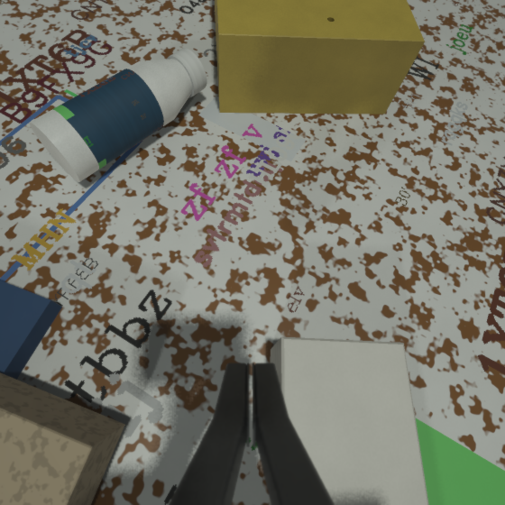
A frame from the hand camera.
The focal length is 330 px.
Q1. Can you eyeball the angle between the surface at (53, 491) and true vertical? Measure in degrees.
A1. 80

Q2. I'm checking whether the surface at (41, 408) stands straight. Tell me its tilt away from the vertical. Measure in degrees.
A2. 10

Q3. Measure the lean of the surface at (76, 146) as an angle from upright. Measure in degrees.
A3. 38

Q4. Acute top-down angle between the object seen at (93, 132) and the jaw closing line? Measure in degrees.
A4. 47

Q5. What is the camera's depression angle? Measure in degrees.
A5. 65

